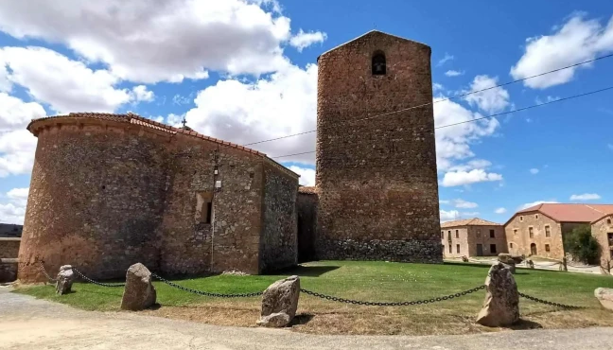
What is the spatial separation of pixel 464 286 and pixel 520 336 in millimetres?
4940

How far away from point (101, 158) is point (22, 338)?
8452 millimetres

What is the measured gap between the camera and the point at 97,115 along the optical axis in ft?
47.0

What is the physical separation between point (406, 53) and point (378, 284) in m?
14.9

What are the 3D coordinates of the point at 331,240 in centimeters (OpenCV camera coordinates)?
(138, 358, 2091)

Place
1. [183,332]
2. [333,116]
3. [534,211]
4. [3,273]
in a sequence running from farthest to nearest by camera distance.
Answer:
[534,211]
[333,116]
[3,273]
[183,332]

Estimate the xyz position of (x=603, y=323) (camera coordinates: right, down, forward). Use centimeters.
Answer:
(608, 305, 771)

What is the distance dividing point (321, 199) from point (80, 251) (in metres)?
12.0

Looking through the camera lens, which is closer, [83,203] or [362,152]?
[83,203]

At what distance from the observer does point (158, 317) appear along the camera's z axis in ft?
27.0

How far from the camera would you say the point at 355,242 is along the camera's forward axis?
809 inches

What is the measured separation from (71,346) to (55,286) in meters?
8.04

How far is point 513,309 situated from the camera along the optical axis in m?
7.24

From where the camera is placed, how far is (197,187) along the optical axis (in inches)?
572

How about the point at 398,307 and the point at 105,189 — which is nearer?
the point at 398,307

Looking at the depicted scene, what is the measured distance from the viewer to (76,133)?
1405 centimetres

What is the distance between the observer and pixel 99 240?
13.2 meters

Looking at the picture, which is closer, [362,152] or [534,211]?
[362,152]

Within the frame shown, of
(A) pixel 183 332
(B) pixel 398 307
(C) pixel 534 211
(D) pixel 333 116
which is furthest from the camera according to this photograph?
(C) pixel 534 211

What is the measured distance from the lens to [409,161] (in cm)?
2052

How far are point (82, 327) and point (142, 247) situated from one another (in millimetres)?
7179

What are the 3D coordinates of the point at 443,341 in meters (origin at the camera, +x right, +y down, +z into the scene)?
(2.20, 2.67, 6.12)

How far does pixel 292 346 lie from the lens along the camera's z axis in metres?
5.86
